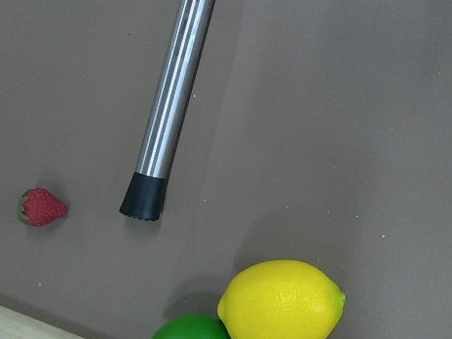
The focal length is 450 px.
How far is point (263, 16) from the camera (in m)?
0.366
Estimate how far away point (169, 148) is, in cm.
36.4
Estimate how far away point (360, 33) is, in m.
0.352
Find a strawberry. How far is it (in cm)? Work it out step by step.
Location: (40, 207)
Edge pixels: (42, 189), (42, 225)
Apparent span = 225 - 189 = 36 px
Real span ~ 3.0 cm
Distance from the camera = focal length * real span / apparent span = 450 * 3.0 / 36 = 37.5 cm
